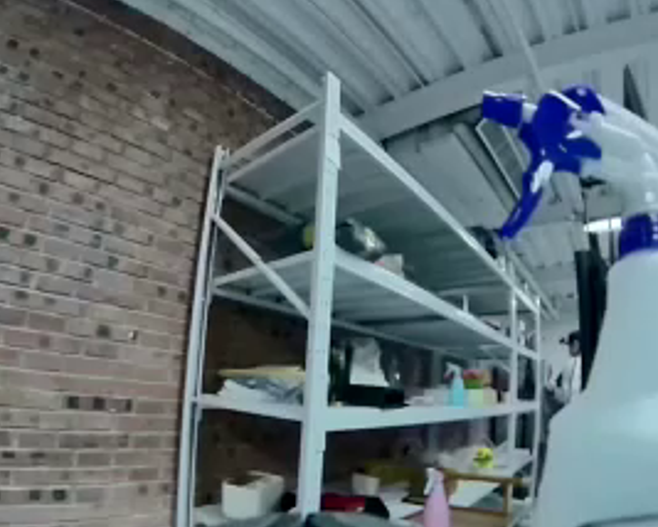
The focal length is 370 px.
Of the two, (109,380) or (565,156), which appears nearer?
(565,156)

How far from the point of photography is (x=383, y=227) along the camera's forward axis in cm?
180.5

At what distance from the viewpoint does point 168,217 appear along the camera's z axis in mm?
1281

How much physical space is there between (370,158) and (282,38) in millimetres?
1174

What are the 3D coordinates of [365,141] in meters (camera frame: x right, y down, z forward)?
(0.121, -0.396, 1.209)

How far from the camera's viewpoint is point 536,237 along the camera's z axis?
3.659 metres

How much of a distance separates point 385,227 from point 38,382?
1.542 metres

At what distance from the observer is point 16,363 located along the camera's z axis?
0.807 m

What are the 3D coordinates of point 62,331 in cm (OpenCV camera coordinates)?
(-78.4, 17.8, 93.0)

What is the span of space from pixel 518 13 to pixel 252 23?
4.825 feet

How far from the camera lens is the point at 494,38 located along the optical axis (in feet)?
6.373

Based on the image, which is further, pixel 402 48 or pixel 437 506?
pixel 402 48

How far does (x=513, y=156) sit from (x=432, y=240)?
1131mm

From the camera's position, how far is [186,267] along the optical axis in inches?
51.18

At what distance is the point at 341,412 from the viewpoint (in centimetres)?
85.7

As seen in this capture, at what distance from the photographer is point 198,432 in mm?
1160

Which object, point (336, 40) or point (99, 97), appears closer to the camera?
point (99, 97)
